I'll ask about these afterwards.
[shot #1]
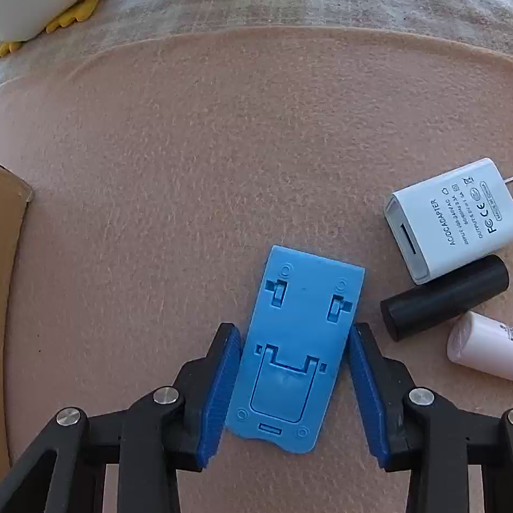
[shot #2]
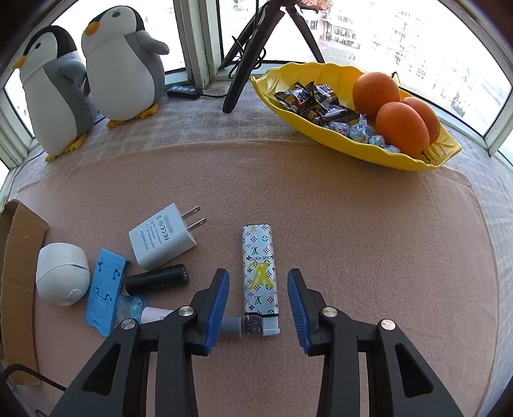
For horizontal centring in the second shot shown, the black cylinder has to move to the right.
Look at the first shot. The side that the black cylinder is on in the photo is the right.
